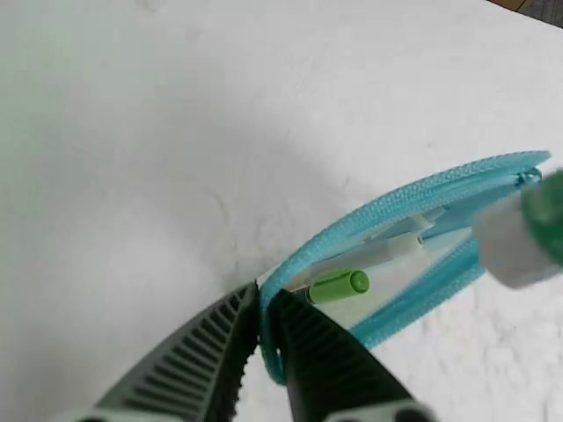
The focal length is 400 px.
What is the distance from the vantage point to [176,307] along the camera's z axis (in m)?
0.301

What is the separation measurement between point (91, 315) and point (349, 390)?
25.9 centimetres

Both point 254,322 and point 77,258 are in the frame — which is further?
point 77,258

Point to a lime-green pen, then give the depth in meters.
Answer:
(339, 286), 0.196 meters

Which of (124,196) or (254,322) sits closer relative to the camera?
(254,322)

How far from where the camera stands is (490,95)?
370 millimetres

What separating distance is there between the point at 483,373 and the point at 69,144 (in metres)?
0.375

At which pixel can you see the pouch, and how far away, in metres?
(413, 198), 0.134 metres

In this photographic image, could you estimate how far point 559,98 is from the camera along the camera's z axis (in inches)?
14.72

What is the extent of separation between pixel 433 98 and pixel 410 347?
0.221 metres

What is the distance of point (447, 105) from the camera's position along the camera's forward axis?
364 mm

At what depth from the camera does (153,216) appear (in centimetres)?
31.8

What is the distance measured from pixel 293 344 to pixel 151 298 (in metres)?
0.217

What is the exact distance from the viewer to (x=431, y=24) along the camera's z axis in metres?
0.384

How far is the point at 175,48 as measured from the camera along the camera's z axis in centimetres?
35.9

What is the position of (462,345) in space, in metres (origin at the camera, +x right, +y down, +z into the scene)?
(0.140, 0.103, 0.309)

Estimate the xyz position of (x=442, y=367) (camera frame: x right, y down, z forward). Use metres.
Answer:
(0.122, 0.118, 0.304)

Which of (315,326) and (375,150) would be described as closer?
(315,326)

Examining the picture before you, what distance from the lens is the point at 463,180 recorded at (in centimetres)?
13.7
